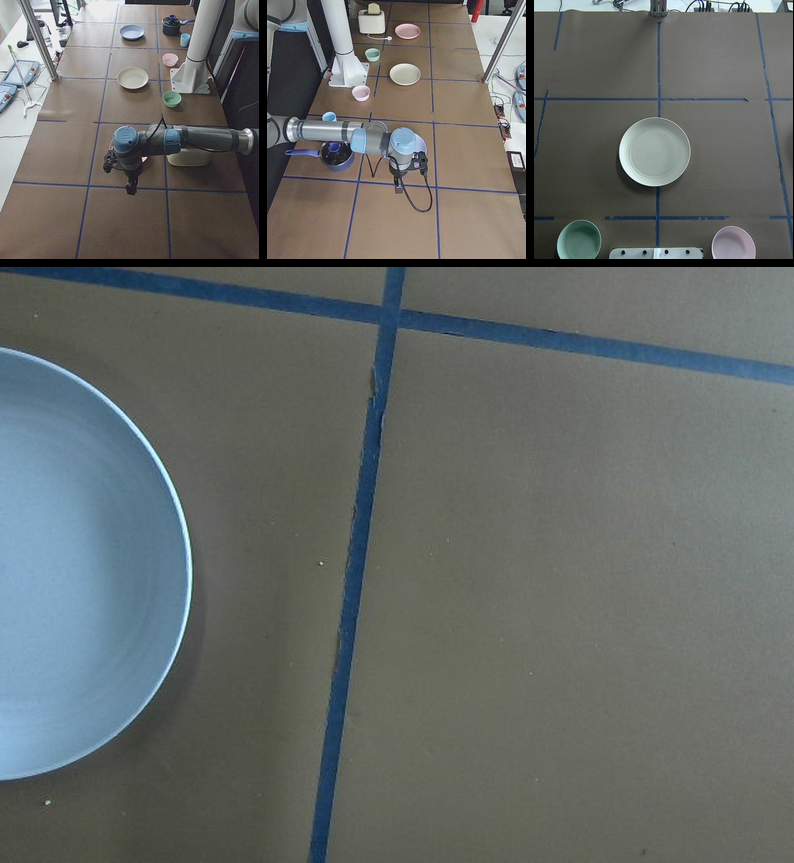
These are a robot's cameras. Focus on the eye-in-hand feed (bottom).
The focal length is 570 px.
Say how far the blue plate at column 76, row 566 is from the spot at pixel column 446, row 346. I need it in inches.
9.4 inches.
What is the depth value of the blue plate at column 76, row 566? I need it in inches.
12.5 inches.
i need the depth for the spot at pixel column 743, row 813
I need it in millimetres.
347 millimetres.
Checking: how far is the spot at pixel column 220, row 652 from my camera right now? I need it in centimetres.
33.0 centimetres.
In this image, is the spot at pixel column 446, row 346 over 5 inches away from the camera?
Yes.
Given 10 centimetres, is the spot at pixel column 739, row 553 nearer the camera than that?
No.
